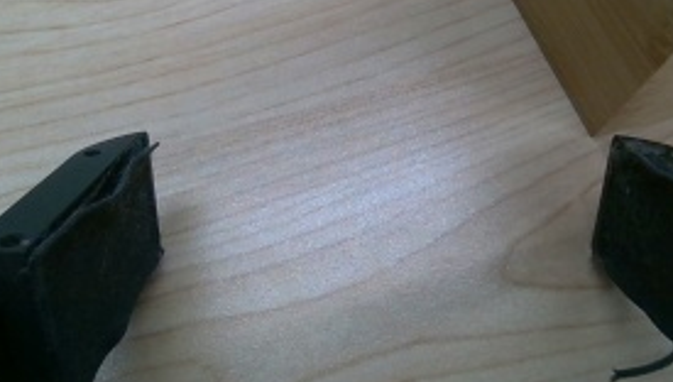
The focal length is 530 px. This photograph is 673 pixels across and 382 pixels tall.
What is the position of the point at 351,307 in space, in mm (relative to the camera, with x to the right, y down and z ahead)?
(3, 21, 97)

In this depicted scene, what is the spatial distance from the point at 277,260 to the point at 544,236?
0.167 feet

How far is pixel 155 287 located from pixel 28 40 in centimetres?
6.7

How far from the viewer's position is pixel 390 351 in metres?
0.094

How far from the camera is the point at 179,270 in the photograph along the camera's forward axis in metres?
0.099

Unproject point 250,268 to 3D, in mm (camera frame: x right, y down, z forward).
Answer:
(-16, 14, 100)

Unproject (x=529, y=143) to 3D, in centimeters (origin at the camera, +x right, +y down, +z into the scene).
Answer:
(4.0, -1.0, 11.0)

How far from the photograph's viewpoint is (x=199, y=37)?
0.119m

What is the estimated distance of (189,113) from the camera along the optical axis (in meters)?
0.111

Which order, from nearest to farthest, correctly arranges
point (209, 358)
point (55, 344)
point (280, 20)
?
point (55, 344) → point (209, 358) → point (280, 20)

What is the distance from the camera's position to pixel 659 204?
7.7 centimetres

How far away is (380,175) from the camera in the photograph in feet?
0.351

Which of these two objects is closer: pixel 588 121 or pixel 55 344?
pixel 55 344

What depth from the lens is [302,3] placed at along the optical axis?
4.86 inches

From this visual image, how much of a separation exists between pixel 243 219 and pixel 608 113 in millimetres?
74

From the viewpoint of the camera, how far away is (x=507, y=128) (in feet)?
0.366

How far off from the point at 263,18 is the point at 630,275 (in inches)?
3.56

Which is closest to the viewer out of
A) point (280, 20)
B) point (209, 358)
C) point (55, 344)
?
point (55, 344)

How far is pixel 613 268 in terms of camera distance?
0.094m

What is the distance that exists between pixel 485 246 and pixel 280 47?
0.061m

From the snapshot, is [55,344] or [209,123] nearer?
[55,344]

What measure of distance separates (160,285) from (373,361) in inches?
1.60
